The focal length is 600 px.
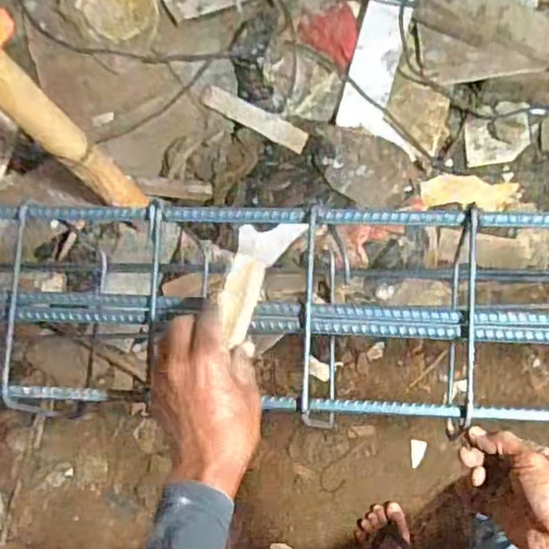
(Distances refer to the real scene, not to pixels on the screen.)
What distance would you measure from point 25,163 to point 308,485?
3.346 ft

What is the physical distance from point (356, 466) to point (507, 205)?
2.261ft

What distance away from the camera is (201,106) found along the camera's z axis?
1.507 meters

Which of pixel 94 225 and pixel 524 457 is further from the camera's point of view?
pixel 94 225

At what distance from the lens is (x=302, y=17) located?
1504mm

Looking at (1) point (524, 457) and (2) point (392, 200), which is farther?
(2) point (392, 200)

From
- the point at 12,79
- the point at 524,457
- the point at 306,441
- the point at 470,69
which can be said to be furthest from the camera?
the point at 470,69

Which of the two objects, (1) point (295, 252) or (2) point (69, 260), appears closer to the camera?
(1) point (295, 252)

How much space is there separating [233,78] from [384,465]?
92.4cm

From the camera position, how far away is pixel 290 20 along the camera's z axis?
58.95 inches

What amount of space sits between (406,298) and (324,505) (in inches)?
20.17

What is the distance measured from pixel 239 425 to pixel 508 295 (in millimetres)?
1035

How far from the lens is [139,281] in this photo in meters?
1.593

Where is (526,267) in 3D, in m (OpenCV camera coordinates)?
(0.559, -0.009, 1.321)

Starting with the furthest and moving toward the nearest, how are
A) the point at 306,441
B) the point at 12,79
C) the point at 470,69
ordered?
the point at 470,69 → the point at 306,441 → the point at 12,79

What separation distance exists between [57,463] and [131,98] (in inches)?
34.57

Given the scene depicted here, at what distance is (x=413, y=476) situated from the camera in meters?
1.239

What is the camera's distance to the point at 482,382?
1271 millimetres

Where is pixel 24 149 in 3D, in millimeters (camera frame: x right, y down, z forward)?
(-581, -265, 1602)

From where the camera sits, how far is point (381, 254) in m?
1.396

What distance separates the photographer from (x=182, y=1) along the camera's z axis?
156.1 centimetres

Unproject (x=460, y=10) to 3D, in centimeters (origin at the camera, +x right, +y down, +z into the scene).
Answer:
(42.3, -56.0, 148.0)

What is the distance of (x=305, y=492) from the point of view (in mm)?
1303
